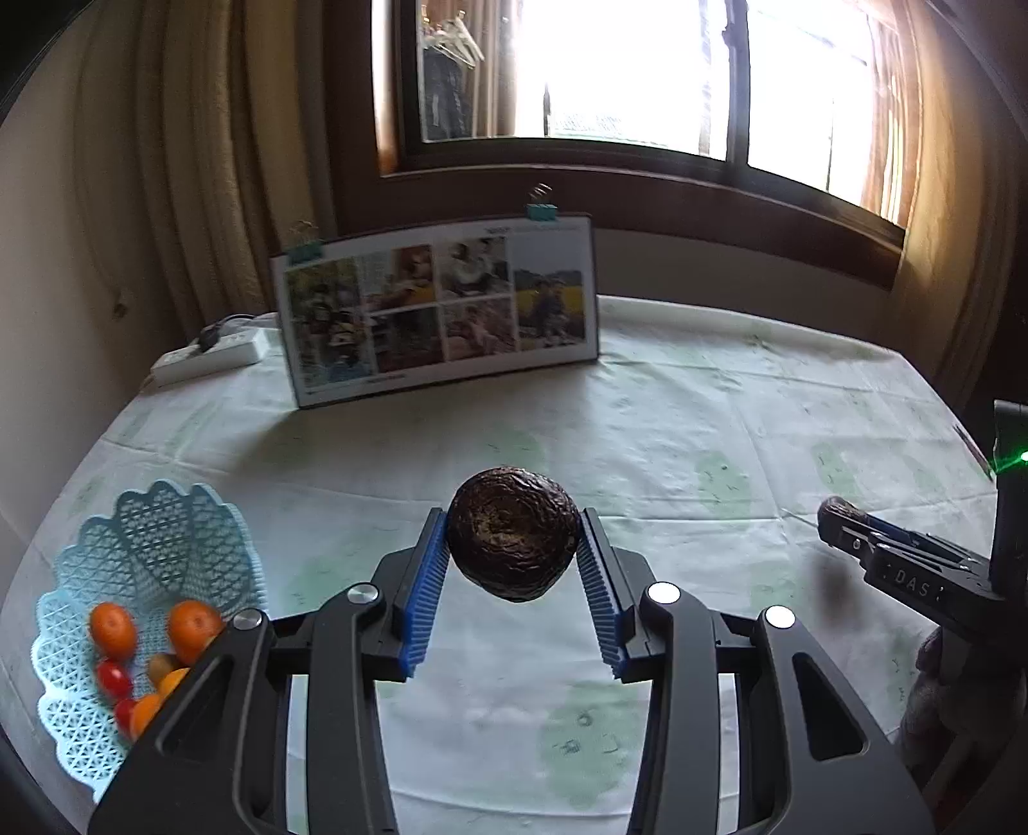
Operator: Between saying the white power strip is on the photo's right and saying it is on the photo's left, which is accurate, the first or the second?
Robot: The second
Operator: Working right-to-left across the frame, which of the dark wrinkled avocado and the white power strip gets handled last, the white power strip or the dark wrinkled avocado?
Robot: The white power strip
Operator: To get the dark wrinkled avocado sharp after focusing on the white power strip, would the focus have to move farther out?
Robot: No
